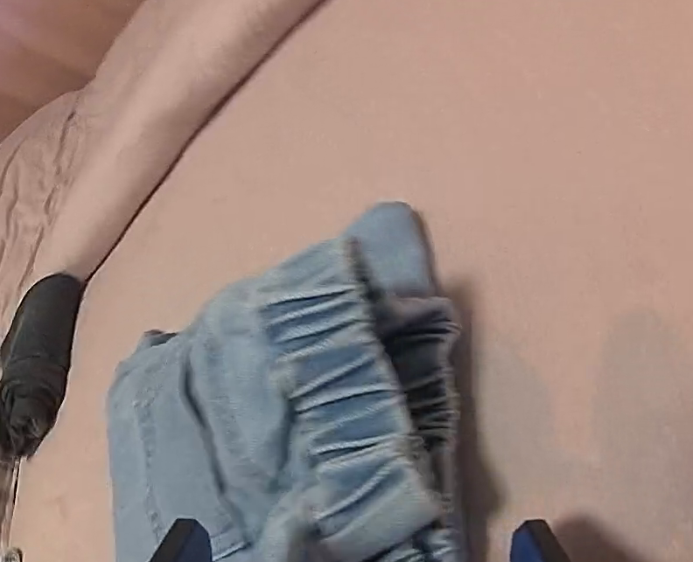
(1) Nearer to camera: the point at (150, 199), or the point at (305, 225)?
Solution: The point at (305, 225) is closest.
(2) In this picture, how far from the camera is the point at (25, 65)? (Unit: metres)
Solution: 1.293 m from the camera.
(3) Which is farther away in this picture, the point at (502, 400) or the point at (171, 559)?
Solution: The point at (502, 400) is more distant.
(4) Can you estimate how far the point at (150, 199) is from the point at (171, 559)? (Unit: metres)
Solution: 0.598 m or so.
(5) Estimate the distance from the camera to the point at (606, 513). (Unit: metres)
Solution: Maybe 0.107 m.
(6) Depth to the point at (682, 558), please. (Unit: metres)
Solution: About 0.088 m.
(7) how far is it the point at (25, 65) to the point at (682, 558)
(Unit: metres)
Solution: The distance is about 1.725 m.
